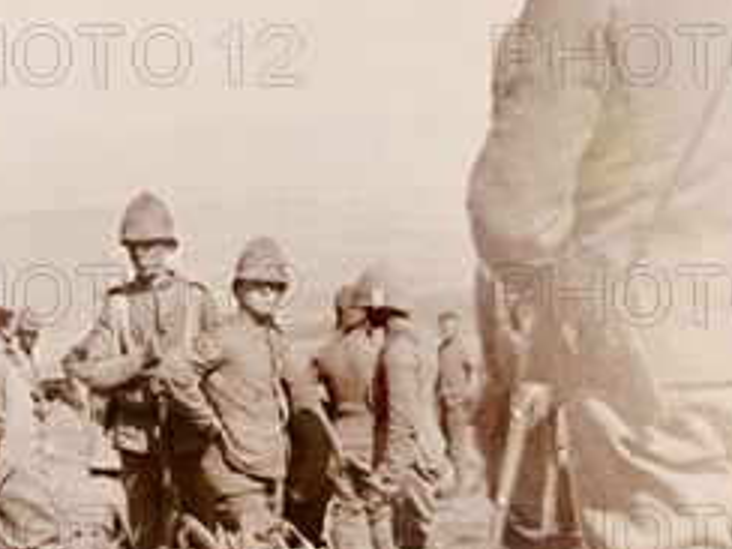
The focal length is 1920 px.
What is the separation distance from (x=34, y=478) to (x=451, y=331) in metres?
9.71

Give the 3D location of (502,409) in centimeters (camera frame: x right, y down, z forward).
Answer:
(32, 32, 459)

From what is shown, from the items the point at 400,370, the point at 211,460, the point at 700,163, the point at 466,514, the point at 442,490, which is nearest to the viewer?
the point at 700,163

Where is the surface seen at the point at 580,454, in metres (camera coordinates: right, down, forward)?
(0.49, 0.41, 4.40)

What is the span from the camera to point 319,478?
10.8 metres

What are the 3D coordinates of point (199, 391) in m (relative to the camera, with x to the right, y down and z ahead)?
(-0.83, 0.58, 9.59)

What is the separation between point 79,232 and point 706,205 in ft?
31.1

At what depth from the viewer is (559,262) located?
4.36 m

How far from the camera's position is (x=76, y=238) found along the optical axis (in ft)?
43.2

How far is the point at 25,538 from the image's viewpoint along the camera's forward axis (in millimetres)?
8135

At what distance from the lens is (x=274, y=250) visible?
10099mm

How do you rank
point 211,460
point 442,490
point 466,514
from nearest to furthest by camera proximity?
point 211,460, point 442,490, point 466,514

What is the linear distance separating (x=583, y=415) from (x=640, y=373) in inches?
7.7

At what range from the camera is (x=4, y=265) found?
10178 millimetres

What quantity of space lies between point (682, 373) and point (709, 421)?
126mm

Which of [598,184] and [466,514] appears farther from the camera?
[466,514]

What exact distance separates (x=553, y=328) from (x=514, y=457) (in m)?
0.37

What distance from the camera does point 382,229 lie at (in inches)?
537

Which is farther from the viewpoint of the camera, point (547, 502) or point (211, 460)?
point (211, 460)

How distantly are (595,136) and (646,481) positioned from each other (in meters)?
0.77

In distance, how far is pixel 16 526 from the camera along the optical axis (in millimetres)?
8158

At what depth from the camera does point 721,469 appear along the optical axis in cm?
429

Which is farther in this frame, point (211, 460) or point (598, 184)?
point (211, 460)
